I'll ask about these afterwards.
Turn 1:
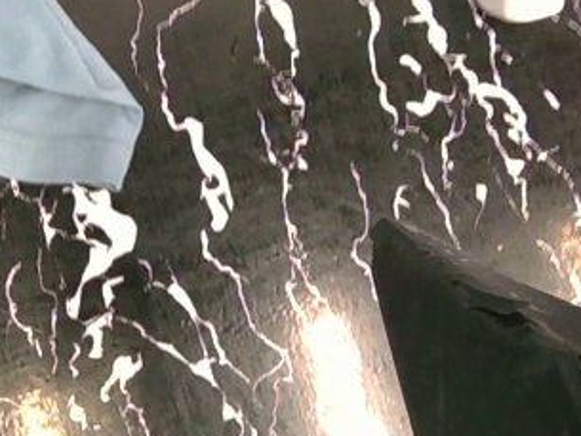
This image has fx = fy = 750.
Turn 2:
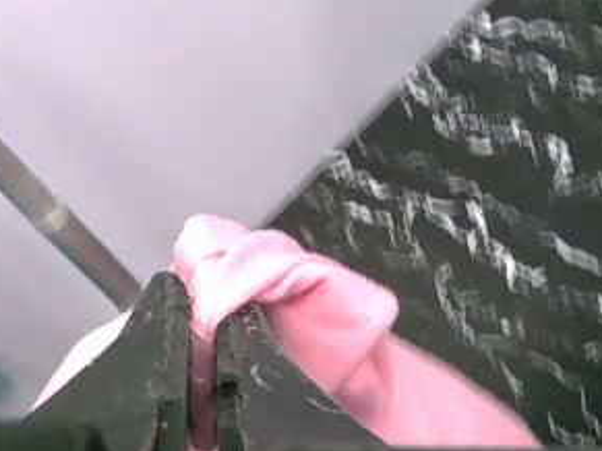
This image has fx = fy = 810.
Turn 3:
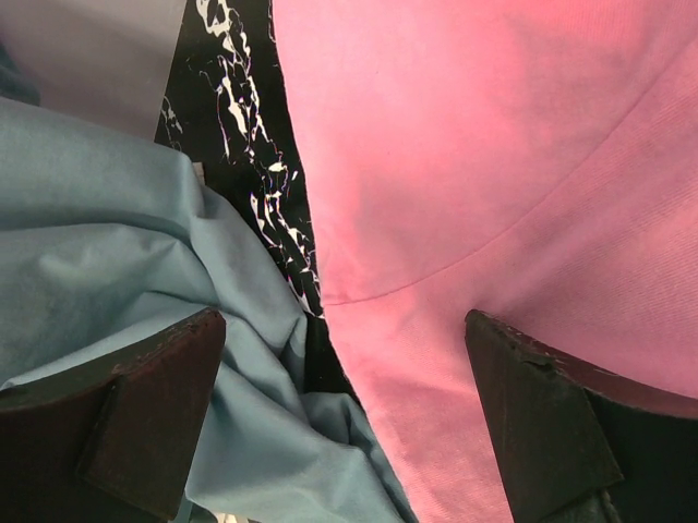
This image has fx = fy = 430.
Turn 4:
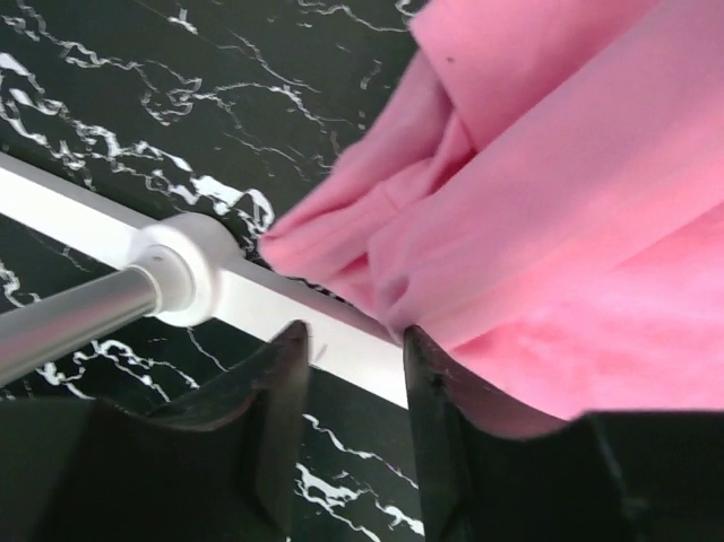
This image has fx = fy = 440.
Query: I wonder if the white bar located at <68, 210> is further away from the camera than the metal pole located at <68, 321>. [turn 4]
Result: yes
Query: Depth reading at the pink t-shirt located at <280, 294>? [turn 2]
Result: ~12.7 cm
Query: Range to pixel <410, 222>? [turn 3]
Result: ~14.8 cm
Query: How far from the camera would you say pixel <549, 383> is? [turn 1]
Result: ~9.2 cm
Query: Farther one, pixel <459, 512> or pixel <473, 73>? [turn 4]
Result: pixel <473, 73>
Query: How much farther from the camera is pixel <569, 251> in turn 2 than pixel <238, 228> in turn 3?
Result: 51.3 cm
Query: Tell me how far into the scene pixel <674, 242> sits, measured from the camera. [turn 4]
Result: ~14.9 cm
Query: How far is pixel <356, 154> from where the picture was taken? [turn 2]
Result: ~91.0 cm
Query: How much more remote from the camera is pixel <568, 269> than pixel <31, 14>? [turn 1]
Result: ~5.4 cm
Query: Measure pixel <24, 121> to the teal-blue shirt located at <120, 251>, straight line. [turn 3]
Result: ~7.9 cm
